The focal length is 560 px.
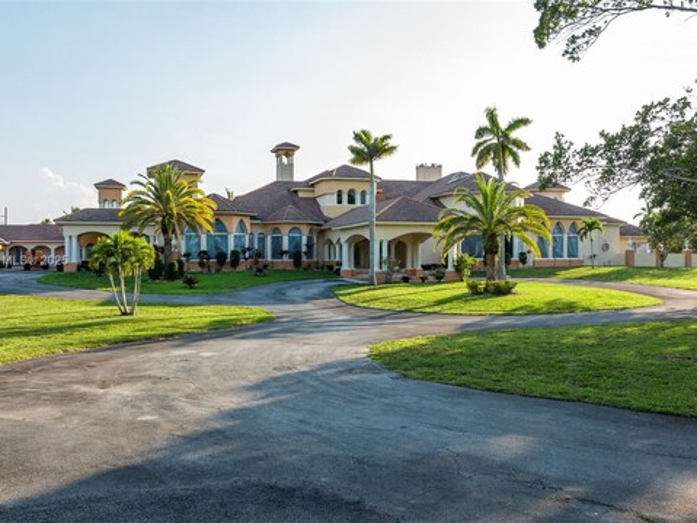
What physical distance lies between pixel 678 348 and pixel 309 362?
887 cm

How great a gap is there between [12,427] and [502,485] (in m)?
6.82

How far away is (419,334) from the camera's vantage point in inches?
699

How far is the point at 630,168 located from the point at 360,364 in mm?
11667

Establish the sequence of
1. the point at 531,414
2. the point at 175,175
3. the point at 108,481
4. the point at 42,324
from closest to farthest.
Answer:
the point at 108,481 < the point at 531,414 < the point at 42,324 < the point at 175,175

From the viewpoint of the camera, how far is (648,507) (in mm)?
5258

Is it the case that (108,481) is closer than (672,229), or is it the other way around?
(108,481)

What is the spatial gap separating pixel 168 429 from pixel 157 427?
0.19m

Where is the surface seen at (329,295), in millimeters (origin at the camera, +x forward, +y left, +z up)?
(32624, 1105, -1954)

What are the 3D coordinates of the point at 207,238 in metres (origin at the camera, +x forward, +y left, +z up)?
(48.20, 12.18, 2.01)

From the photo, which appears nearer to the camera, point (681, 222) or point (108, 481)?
point (108, 481)

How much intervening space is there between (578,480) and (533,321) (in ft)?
50.1

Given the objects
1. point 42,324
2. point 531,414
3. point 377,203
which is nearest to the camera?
point 531,414

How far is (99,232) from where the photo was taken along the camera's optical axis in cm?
4950

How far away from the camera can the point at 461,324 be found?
2040cm

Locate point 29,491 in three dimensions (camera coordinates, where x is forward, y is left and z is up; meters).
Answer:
(5.71, 3.26, -2.35)

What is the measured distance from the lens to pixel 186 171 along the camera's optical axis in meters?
52.9

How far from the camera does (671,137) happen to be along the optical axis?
57.0 feet

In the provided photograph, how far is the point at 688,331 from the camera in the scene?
53.9 feet

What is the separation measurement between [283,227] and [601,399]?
4201cm

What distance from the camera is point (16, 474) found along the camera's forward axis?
6.18m

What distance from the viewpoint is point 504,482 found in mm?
5865

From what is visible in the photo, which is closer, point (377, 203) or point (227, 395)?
point (227, 395)
